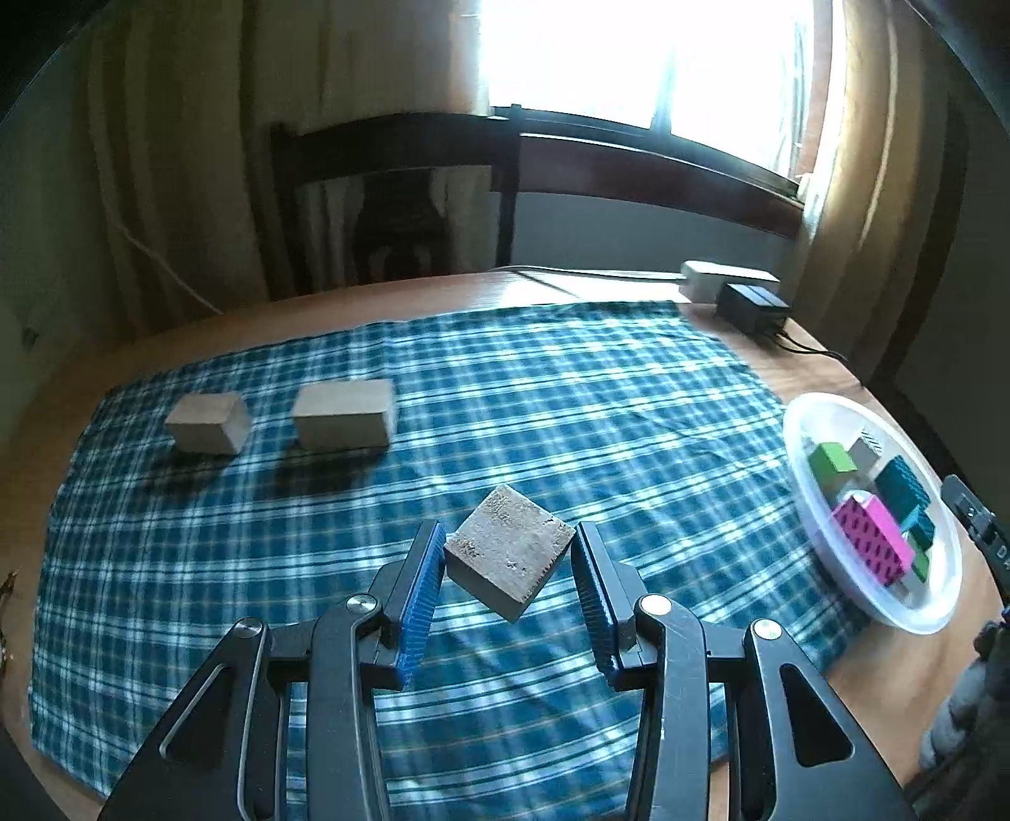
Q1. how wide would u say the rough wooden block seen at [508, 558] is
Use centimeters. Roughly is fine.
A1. 3

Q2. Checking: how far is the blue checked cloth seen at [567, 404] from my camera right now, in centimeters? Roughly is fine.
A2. 27

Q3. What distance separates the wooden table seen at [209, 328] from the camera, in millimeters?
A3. 334

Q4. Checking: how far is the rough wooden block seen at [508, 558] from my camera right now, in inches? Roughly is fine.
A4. 4

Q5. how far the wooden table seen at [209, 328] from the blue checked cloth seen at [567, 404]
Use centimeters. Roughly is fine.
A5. 39

